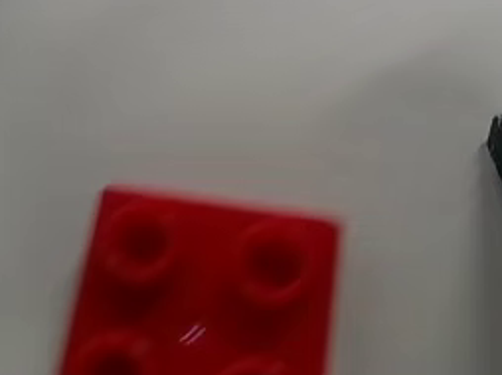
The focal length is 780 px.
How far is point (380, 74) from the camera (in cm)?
11.4
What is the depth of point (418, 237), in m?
0.103
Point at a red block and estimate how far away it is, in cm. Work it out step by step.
Location: (194, 366)
Edges: (75, 308), (327, 359)
Span in the image = sqrt((327 - 75)^2 + (359 - 308)^2) = 257 px
Physical span ≈ 3.0 cm
Depth = focal length * physical span / span in the image = 780 * 3.0 / 257 = 9.1 cm
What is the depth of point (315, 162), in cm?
10.9
